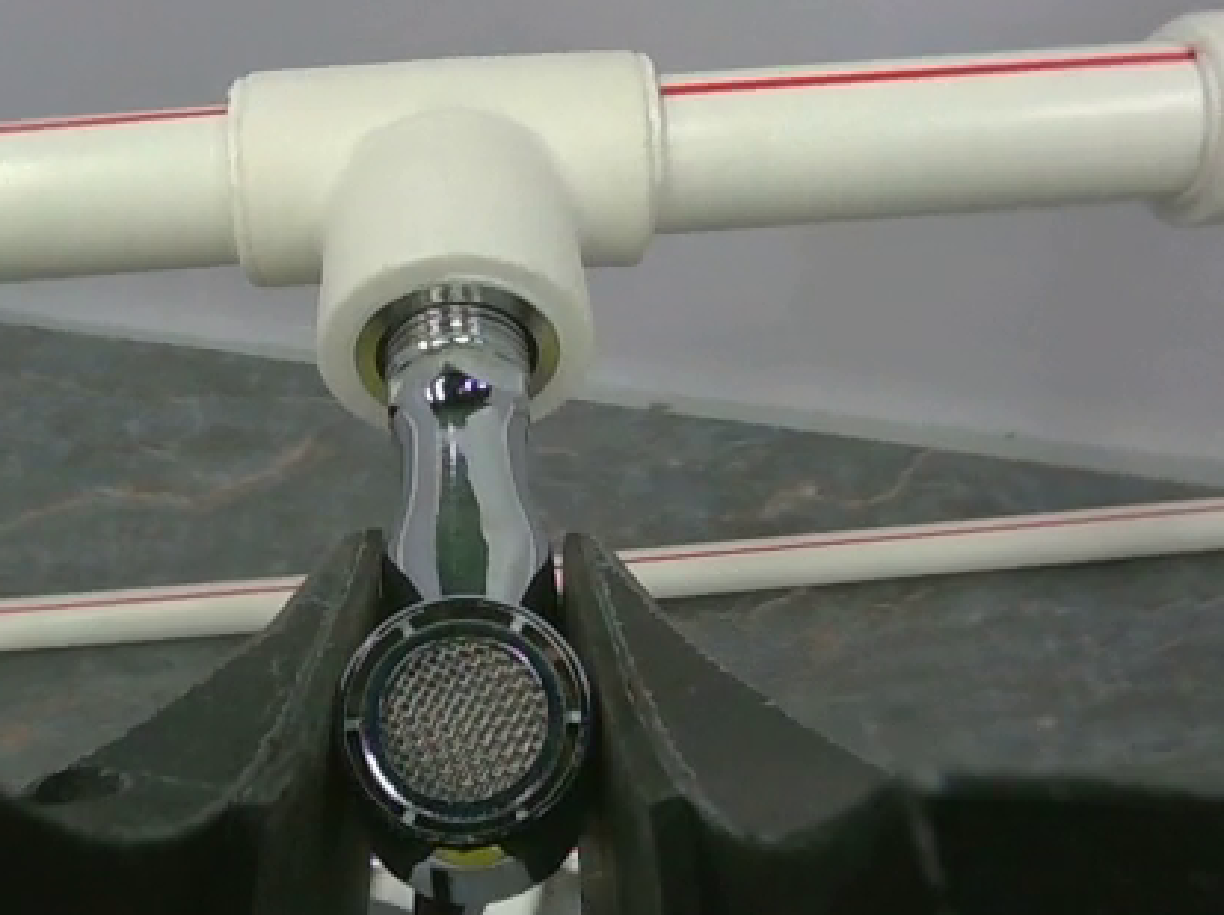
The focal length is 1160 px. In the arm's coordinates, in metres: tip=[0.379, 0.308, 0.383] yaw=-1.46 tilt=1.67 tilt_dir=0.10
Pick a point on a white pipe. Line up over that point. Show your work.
White pipe: at (1038, 128)
Going straight down, the gripper lands at: (474, 560)
Error right in the picture ≈ 0.083 m
Error up in the picture ≈ 0.054 m
Picture right, in the arm's axes = (cos(yaw), sin(yaw)) = (cos(-1.46), sin(-1.46)) = (0.111, -0.994)
Picture up, in the arm's axes = (-sin(yaw), cos(yaw)) = (0.994, 0.111)
Move = error right × picture right + error up × picture up = 0.083 × (0.111, -0.994) + 0.054 × (0.994, 0.111) = (0.063, -0.077) m
New position = tip + move = (0.379, 0.308) + (0.063, -0.077) = (0.442, 0.231) m
Distance to move = √(0.063² + (-0.077)²) = 0.099 m
Lined up before moving (within 0.02 m)? 0.099 ≥ 0.02, so no
